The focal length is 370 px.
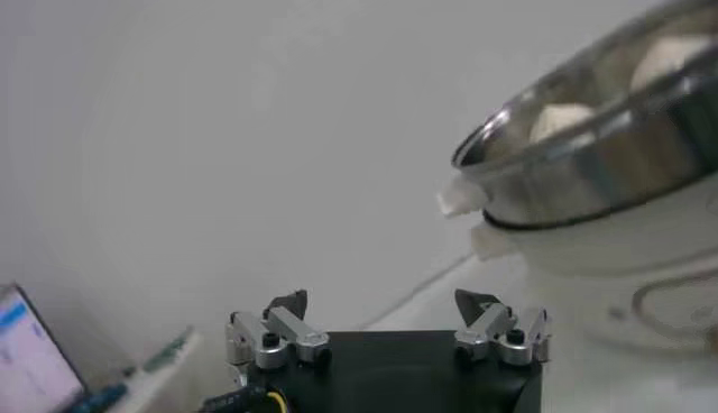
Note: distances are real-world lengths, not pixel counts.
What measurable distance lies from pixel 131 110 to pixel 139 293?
35.3 centimetres

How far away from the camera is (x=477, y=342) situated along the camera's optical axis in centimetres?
15.1

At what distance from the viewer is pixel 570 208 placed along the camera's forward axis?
0.283 metres

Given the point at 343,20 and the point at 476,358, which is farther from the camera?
the point at 343,20

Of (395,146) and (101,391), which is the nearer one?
(101,391)

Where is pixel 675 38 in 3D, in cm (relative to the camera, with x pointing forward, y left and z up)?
(36.4, -31.2, 17.0)

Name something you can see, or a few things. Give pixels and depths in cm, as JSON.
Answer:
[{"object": "pot", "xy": [595, 146], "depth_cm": 24.9}]

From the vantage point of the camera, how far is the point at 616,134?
240 millimetres

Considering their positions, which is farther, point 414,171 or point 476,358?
point 414,171

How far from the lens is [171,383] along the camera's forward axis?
0.765 metres

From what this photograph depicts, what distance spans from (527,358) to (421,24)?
1.996 ft

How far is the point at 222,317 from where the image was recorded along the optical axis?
73.7cm

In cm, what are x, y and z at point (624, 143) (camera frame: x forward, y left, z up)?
(24.0, -17.2, 4.4)

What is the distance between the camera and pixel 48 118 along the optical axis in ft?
2.166

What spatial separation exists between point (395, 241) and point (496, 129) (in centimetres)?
31.3

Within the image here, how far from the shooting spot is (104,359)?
756 mm

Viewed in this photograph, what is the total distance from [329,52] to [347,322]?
1.669 ft

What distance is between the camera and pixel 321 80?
0.645 meters
